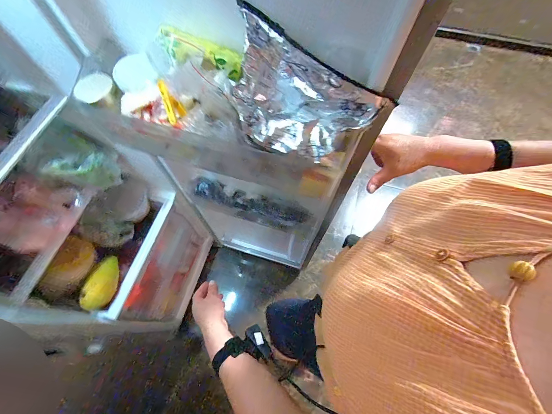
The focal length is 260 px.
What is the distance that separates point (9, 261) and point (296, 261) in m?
0.969

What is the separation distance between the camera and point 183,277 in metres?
1.225

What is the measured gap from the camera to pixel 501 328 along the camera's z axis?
0.158 meters

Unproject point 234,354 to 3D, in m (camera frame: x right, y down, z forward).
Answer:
(-0.071, 0.257, 0.445)

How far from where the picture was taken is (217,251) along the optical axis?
1.340 m

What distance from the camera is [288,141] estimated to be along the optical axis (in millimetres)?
320

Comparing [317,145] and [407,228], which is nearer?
[407,228]

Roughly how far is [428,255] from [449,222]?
39 millimetres

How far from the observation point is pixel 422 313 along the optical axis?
199 millimetres

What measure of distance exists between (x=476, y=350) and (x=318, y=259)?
49.90 inches

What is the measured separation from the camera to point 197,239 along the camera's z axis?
4.147 ft

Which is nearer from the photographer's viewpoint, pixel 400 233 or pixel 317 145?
pixel 400 233

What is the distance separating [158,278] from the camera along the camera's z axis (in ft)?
3.779

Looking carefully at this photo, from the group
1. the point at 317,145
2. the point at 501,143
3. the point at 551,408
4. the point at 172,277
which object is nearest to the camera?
the point at 551,408

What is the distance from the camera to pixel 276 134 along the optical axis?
32.7cm

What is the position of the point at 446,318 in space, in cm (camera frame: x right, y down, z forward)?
(12.3, 8.0, 18.4)

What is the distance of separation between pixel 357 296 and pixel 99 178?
0.668 metres

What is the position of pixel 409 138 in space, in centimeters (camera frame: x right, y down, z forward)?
(23.3, -12.0, 44.8)

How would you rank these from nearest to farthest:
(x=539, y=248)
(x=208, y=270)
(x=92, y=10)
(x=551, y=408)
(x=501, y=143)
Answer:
1. (x=551, y=408)
2. (x=539, y=248)
3. (x=92, y=10)
4. (x=501, y=143)
5. (x=208, y=270)

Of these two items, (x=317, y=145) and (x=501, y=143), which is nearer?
(x=317, y=145)

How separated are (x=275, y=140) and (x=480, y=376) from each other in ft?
0.931

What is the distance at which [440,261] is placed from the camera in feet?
0.731

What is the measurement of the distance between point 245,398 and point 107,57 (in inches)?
22.06
